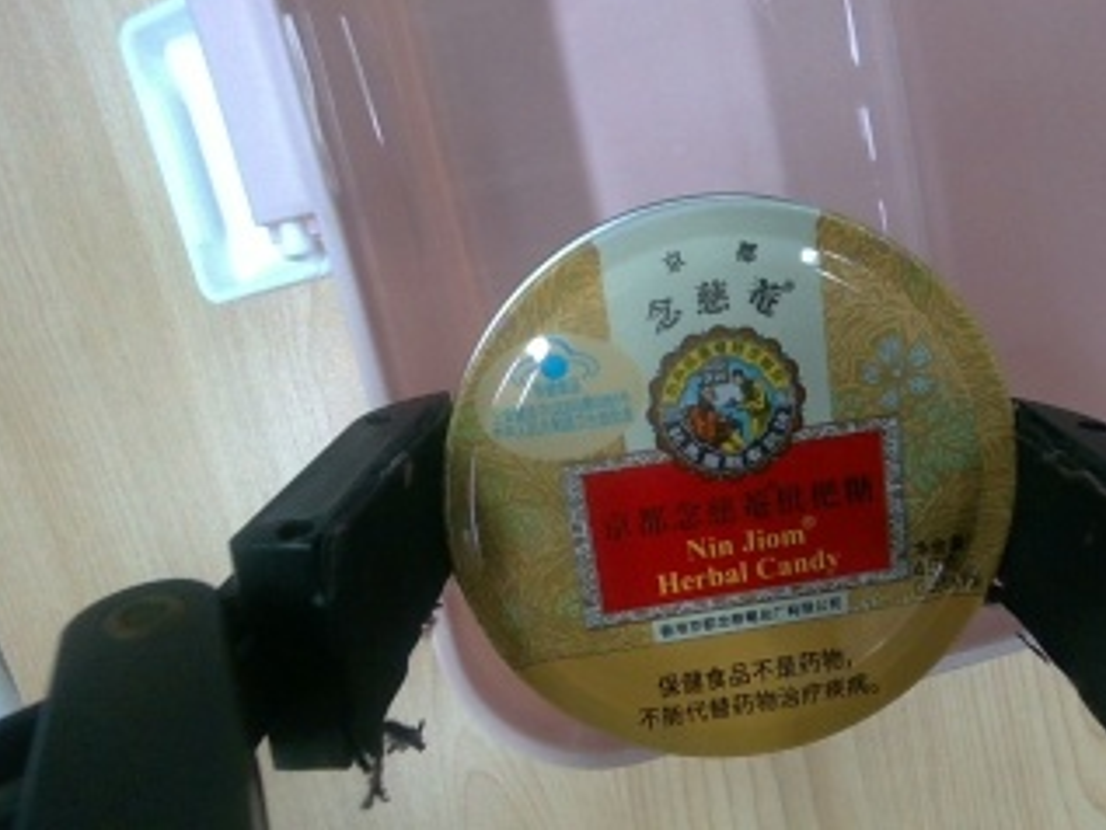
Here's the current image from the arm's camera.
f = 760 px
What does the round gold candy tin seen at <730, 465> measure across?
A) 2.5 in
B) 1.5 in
A
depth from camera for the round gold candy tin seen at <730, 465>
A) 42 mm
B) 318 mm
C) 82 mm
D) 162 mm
C
